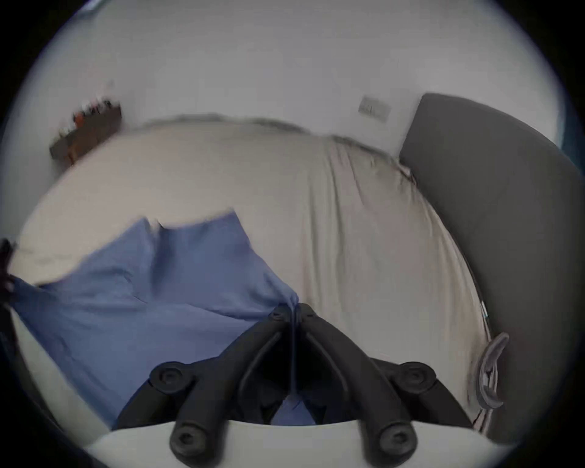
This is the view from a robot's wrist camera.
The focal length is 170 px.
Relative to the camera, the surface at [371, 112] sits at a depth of 30.6 inches.
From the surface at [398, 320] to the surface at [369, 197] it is 15.1 inches.
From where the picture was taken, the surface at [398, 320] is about 9.5 inches away.
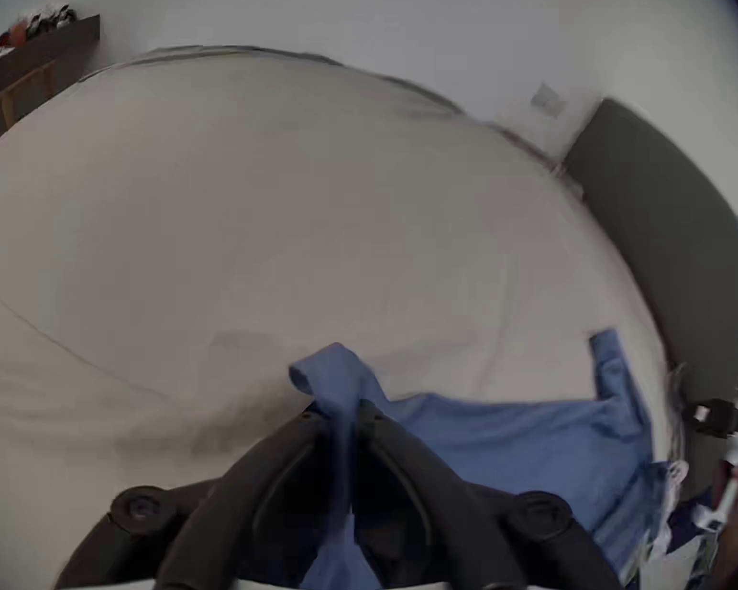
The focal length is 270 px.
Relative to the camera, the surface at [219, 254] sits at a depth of 8.3 inches.
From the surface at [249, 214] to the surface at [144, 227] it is 4.2 inches.
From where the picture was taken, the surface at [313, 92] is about 21.2 inches away.
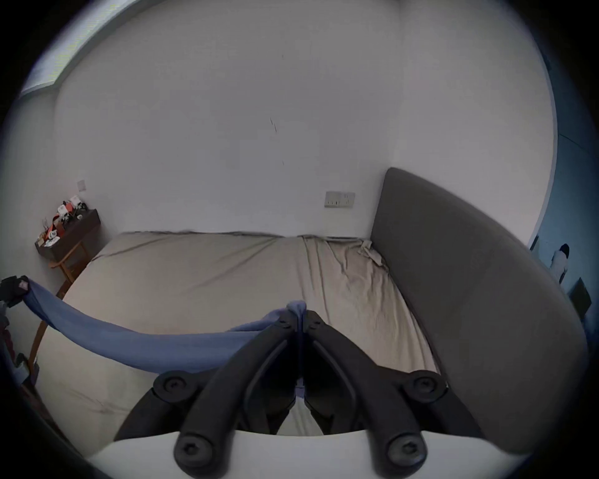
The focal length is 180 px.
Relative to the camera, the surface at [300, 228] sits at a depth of 43.3 inches.
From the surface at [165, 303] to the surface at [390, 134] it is 55.1 inches.
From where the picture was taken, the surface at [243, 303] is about 25.9 inches away.
